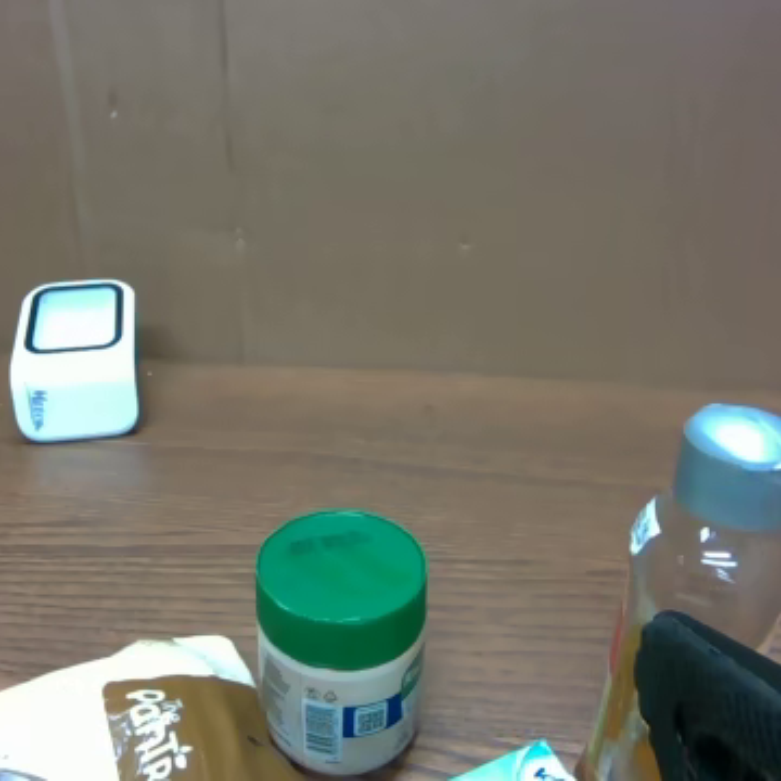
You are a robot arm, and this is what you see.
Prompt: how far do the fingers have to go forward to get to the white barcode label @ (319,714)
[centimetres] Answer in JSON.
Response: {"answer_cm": 10.8}

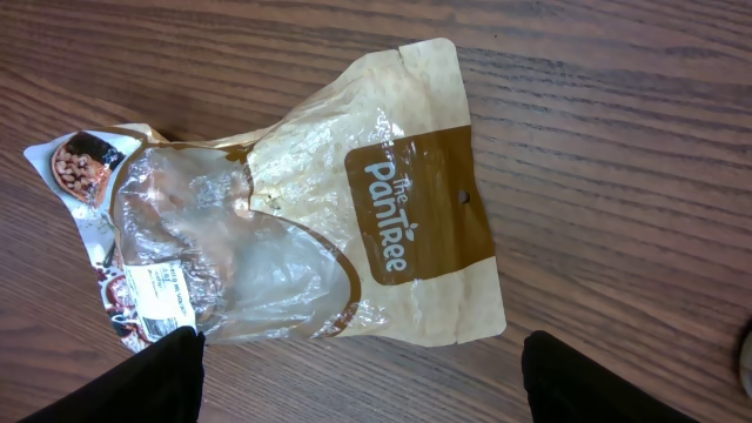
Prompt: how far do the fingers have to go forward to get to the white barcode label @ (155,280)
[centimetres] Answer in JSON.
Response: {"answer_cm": 9.5}

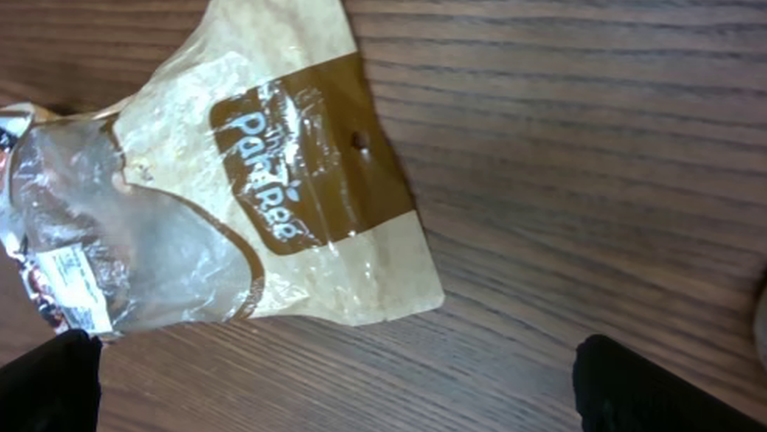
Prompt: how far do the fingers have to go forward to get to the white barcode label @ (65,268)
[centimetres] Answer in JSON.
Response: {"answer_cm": 13.5}

